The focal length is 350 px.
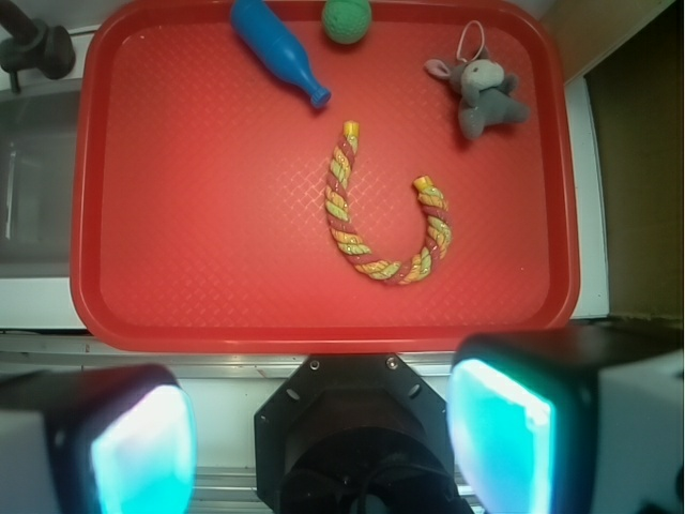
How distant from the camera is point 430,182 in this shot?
27.7cm

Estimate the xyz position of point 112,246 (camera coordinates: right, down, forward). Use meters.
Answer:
(-0.172, -0.012, 0.280)

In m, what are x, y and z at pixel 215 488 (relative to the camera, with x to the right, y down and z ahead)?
(-0.090, 0.186, 0.279)

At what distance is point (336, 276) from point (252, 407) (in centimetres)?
12.6

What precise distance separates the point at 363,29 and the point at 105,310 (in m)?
0.303

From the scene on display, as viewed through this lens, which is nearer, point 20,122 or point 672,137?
point 672,137

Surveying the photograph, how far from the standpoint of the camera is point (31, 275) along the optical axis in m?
0.296

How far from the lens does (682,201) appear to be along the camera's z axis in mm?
217

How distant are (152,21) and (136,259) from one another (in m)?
0.210

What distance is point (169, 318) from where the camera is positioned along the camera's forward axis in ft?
0.910

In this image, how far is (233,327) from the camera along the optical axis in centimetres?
27.7

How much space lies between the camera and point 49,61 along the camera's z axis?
0.289m

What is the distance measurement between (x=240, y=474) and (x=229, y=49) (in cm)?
35.6

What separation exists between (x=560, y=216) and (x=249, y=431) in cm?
30.5

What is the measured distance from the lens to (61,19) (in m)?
0.294

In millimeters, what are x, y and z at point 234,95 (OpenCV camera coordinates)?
(-75, -139, 289)

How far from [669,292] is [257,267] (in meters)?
0.312

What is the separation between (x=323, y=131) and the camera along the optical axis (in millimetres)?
286

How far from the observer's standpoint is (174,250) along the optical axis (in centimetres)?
28.0
